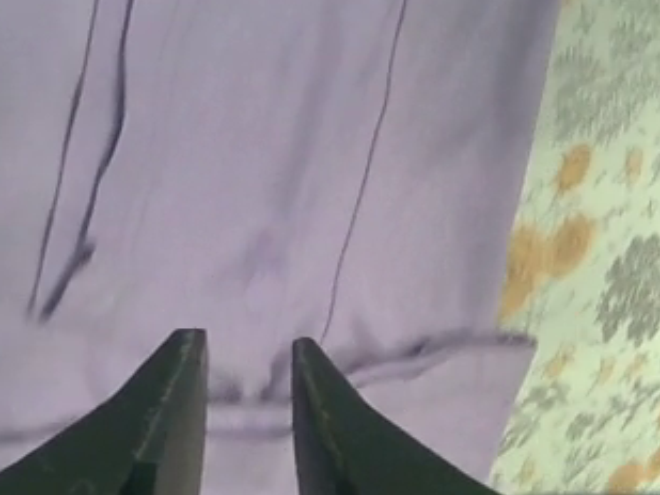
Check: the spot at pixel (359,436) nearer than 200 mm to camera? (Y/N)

Y

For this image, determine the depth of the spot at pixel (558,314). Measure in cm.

I'd estimate 41.2 cm.

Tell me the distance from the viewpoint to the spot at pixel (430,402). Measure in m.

It's 0.373 m away.

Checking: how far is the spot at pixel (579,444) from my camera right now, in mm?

I'd say 471 mm.

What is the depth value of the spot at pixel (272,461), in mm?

Looks like 325 mm.

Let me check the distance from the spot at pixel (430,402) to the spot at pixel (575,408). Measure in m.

Around 0.119 m, point to point.

